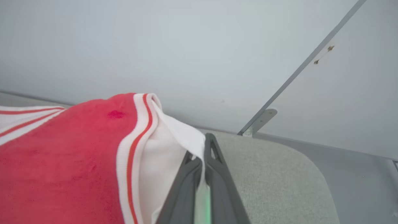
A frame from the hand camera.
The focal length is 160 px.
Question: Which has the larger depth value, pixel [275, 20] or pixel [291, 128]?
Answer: Pixel [291, 128].

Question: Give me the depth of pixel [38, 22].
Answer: ~9 in.

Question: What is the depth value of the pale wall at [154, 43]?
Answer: ~10 in.

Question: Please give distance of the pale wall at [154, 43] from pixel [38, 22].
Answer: ~7 in.

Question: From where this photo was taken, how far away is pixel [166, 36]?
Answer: ~10 in.

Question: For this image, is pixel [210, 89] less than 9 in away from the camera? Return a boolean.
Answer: False

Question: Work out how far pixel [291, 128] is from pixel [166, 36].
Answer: ~21 in.

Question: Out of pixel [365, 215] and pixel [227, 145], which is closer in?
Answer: Pixel [227, 145].

